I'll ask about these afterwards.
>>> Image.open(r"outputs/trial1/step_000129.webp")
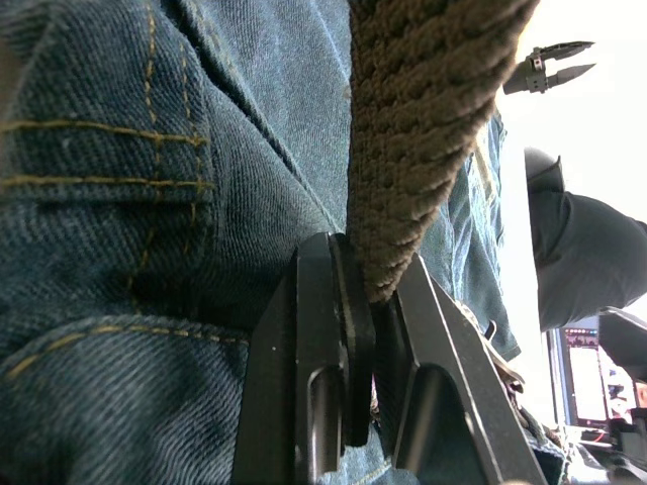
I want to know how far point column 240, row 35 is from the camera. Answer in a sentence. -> The distance between the lens and point column 240, row 35 is 10.6 cm.
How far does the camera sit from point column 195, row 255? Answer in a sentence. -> The distance from the camera to point column 195, row 255 is 7.9 cm.
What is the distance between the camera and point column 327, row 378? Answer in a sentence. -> The distance from the camera to point column 327, row 378 is 5.8 cm.
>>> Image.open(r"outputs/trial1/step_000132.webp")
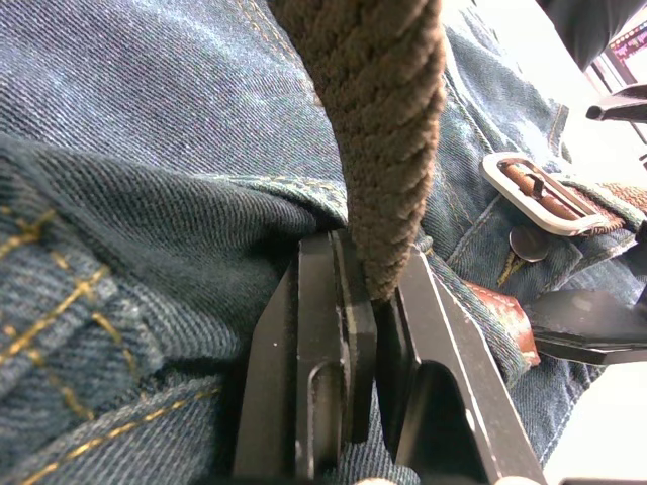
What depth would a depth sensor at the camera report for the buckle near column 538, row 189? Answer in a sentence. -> Looking through the camera, the buckle near column 538, row 189 is about 14.8 cm away.
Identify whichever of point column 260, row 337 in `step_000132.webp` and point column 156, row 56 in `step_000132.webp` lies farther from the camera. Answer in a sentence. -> Of point column 260, row 337 in `step_000132.webp` and point column 156, row 56 in `step_000132.webp`, the one sitting further away is point column 156, row 56 in `step_000132.webp`.
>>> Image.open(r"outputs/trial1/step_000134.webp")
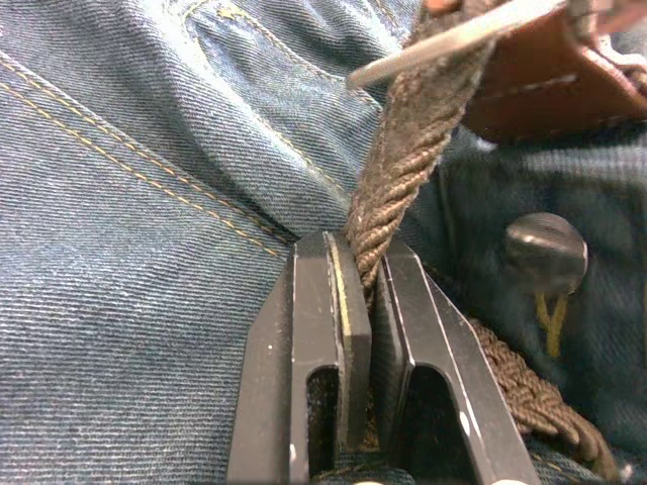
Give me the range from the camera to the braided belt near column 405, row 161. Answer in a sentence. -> The braided belt near column 405, row 161 sits 6.6 cm from the camera.
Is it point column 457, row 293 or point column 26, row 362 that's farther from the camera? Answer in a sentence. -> As for point column 457, row 293 and point column 26, row 362, the farther away is point column 457, row 293.
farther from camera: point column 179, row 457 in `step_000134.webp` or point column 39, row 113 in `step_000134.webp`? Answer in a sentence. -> For point column 179, row 457 in `step_000134.webp` versus point column 39, row 113 in `step_000134.webp`, the deeper object is point column 39, row 113 in `step_000134.webp`.
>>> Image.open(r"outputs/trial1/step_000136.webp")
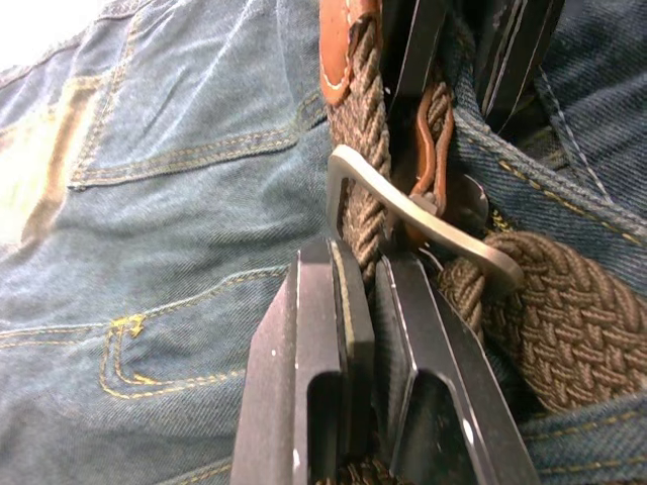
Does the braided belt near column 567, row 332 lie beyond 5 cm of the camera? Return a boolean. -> True
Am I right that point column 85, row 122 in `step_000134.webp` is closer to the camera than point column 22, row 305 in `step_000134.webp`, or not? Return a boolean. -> False
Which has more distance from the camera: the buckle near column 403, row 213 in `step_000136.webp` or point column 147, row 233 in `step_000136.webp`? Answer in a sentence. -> Of the pair point column 147, row 233 in `step_000136.webp` and the buckle near column 403, row 213 in `step_000136.webp`, the one farther out is point column 147, row 233 in `step_000136.webp`.
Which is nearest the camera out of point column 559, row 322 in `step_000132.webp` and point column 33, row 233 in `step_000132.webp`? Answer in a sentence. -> From the camera's viewpoint, the closer of point column 559, row 322 in `step_000132.webp` and point column 33, row 233 in `step_000132.webp` is point column 33, row 233 in `step_000132.webp`.
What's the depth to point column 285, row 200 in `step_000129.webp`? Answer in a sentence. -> The distance between the lens and point column 285, row 200 in `step_000129.webp` is 10.8 cm.
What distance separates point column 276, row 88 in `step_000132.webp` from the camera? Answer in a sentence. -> The estimated depth of point column 276, row 88 in `step_000132.webp` from the camera is 12.8 cm.
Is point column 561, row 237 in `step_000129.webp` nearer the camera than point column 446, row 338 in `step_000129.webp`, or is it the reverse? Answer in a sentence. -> Depth-wise, of point column 561, row 237 in `step_000129.webp` and point column 446, row 338 in `step_000129.webp`, the nearer is point column 446, row 338 in `step_000129.webp`.
